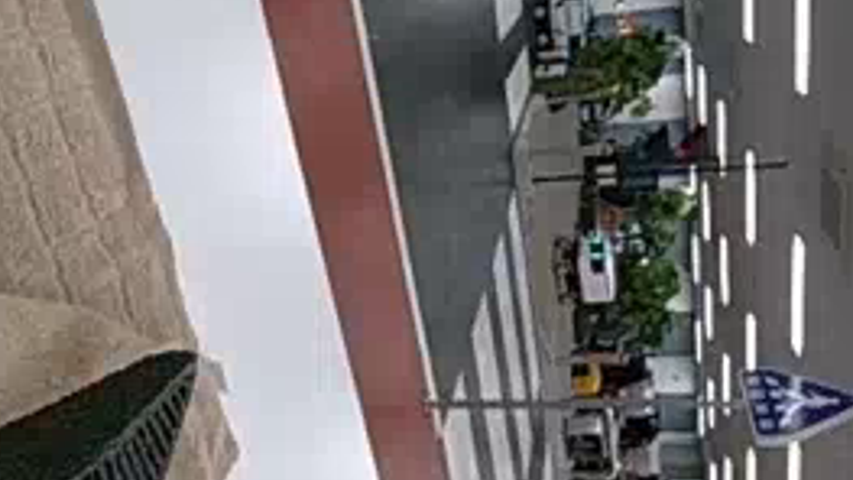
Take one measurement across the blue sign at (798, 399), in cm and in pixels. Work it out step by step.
True size: about 41.9 cm
Endpoints: (752, 411), (840, 389)
Apparent size = sqrt((840 - 752)^2 + (411 - 389)^2) = 91 px
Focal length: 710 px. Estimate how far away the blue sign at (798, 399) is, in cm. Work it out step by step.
Distance from the camera = focal length * true size / apparent size = 710 * 41.9 / 91 = 326.9 cm
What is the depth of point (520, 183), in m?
6.990
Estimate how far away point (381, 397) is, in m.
3.236
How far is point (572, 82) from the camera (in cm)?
893.9
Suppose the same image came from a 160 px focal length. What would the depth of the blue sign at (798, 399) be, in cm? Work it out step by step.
Distance from the camera = focal length * true size / apparent size = 160 * 41.9 / 91 = 73.7 cm
